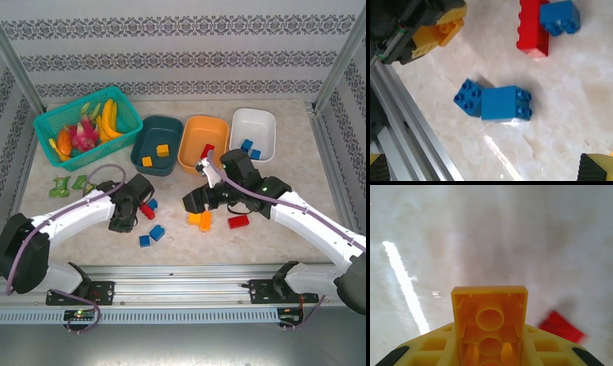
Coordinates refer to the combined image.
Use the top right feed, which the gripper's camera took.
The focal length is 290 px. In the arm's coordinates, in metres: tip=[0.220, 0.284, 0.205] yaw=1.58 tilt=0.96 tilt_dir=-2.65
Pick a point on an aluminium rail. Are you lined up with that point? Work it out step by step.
Aluminium rail: pixel (423, 159)
Where the gripper would land if lowered straight down: (608, 168)
Offset right in the picture ≈ -0.218 m
Offset up in the picture ≈ 0.012 m
Picture right, in the arm's axes = (cos(yaw), sin(yaw)) = (cos(1.58), sin(1.58)) = (-0.009, 1.000)
Picture up, in the arm's axes = (-sin(yaw), cos(yaw)) = (-1.000, -0.009)
Move = offset right · picture right + offset up · picture up = -0.218 · (-0.009, 1.000) + 0.012 · (-1.000, -0.009) = (-0.010, -0.218) m
Goal = tip + move = (0.220, 0.284) + (-0.010, -0.218) = (0.210, 0.066) m
Length of the move = √((-0.010)² + (-0.218)²) = 0.218 m
Lined up (within 0.02 m)? 0.218 ≥ 0.02, so no
